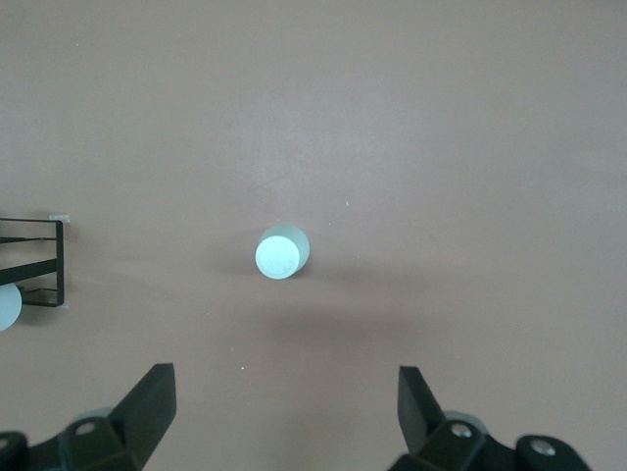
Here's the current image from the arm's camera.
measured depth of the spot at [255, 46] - 54 cm
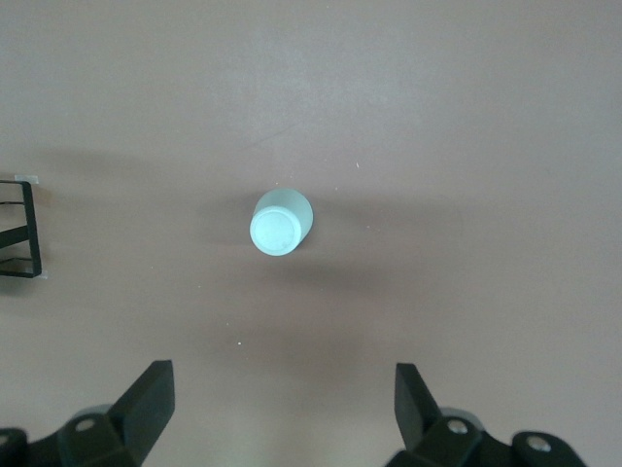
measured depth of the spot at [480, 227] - 49 cm
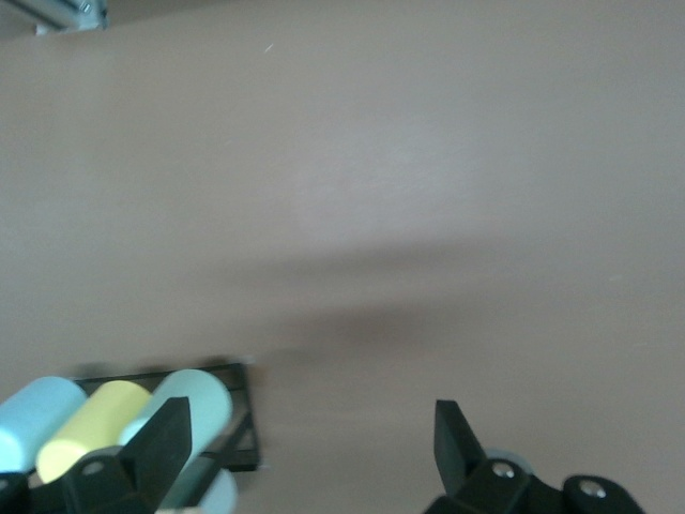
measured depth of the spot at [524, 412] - 47 cm
